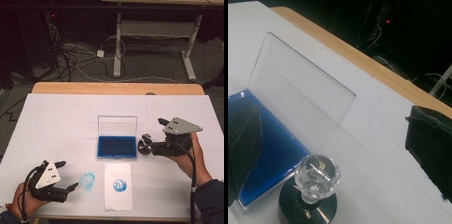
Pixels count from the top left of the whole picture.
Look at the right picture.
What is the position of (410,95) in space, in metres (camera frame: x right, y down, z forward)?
(0.139, -0.033, 0.424)

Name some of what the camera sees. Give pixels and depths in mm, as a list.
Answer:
- stamp (309, 188): 141 mm

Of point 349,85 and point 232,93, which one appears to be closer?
point 232,93

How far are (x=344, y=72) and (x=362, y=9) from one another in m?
1.354

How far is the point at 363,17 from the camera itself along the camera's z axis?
5.231ft

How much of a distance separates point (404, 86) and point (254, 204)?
371mm

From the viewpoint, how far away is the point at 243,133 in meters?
0.072

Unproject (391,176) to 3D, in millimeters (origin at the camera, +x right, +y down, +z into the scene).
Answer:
(60, 77, 252)

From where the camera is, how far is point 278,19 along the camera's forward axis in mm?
489

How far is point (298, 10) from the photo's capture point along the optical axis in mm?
1331

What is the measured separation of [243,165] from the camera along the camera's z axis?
0.240 ft

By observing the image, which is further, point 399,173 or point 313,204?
point 399,173

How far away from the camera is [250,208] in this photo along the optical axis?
0.178 m

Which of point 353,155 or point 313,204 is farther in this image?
point 353,155

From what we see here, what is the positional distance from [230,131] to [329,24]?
1577 mm

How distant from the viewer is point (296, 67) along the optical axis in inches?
8.92

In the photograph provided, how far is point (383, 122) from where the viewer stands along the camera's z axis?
1.047ft

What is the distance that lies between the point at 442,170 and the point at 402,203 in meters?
0.173
